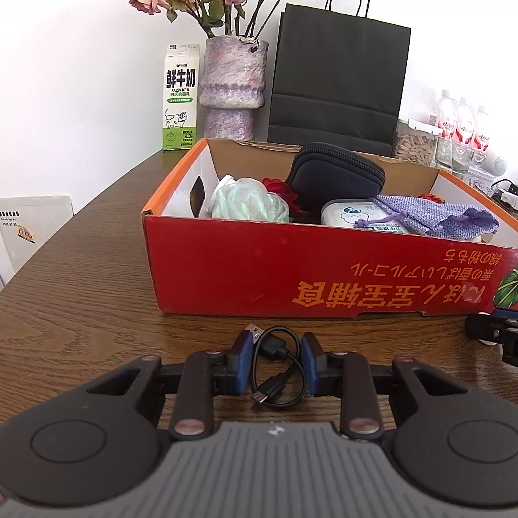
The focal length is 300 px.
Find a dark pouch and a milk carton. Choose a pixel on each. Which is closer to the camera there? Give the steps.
Dark pouch: pixel (336, 171), depth ≈ 21.3 cm
Milk carton: pixel (179, 100), depth ≈ 51.0 cm
Compare the depths: 21.3 < 51.0
Closer: dark pouch
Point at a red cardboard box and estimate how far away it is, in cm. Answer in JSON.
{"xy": [280, 271], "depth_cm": 16.8}
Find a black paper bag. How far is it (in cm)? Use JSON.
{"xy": [336, 80], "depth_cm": 48.3}
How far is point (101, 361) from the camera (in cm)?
14.8
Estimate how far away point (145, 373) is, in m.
0.082
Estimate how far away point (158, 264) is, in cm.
16.0
